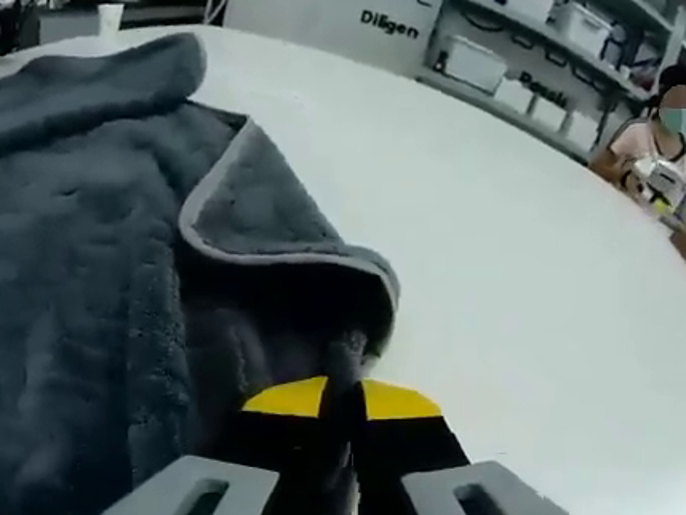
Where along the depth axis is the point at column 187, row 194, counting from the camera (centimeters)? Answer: 17.7 centimeters, roughly.
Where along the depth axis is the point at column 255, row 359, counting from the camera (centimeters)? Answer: 12.3 centimeters, roughly.
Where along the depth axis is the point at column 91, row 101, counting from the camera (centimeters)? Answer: 20.8 centimeters, roughly.
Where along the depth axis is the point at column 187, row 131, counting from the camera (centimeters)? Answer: 23.2 centimeters, roughly.
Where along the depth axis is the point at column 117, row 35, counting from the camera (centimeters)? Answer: 56.1 centimeters, roughly.
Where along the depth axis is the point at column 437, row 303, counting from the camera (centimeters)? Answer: 18.8 centimeters, roughly.
